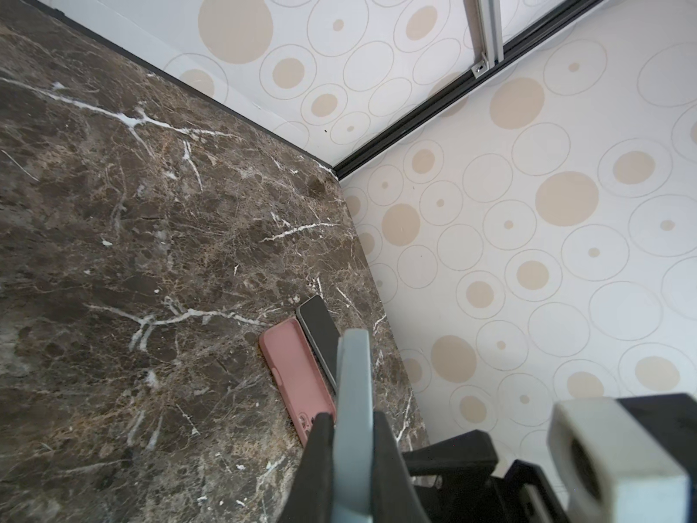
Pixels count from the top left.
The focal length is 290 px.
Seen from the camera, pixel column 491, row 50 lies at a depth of five hundred ninety-six millimetres.
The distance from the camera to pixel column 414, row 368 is seven hundred forty-seven millimetres.
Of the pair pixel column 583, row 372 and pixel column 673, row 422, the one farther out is pixel column 583, row 372.
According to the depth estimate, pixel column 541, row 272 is six hundred nineteen millimetres from the camera.
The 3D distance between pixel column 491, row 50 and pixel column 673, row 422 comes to seven hundred millimetres.
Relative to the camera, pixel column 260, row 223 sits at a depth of four hundred forty-nine millimetres.
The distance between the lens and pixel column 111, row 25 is three hundred sixty-three millimetres.
